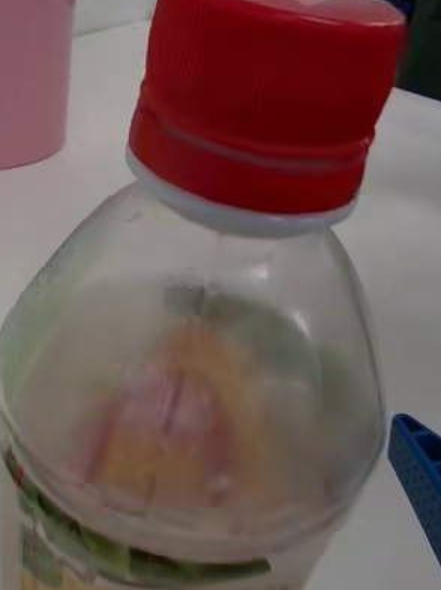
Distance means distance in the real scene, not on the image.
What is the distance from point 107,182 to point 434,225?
274 millimetres

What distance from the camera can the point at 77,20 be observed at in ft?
2.478

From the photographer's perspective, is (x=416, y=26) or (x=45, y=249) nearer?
(x=45, y=249)

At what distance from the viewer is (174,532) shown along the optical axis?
0.274 ft

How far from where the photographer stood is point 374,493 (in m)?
0.272

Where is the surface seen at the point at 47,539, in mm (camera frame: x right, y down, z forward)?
(-28, 39, 94)

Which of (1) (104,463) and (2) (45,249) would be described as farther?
(2) (45,249)

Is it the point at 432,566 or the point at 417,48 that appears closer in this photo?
the point at 432,566

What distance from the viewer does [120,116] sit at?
1.897 ft

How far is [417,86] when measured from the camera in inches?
41.55

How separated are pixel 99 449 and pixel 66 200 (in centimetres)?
37.1

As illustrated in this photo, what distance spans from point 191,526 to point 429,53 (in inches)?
43.45

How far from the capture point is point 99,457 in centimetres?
8.3

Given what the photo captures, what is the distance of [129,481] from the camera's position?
0.270 ft

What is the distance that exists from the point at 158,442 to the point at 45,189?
0.386 meters

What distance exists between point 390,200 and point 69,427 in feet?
1.598

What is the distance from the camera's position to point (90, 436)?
0.275 ft

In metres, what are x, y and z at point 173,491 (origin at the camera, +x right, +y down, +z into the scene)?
(-0.007, 0.027, 0.083)

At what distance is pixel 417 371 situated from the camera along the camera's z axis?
34.7 centimetres

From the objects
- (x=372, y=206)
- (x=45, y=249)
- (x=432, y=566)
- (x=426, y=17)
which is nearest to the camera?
(x=432, y=566)

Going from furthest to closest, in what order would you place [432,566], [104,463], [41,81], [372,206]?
1. [372,206]
2. [41,81]
3. [432,566]
4. [104,463]

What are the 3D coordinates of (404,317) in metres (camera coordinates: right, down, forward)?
(0.117, 0.014, 0.387)
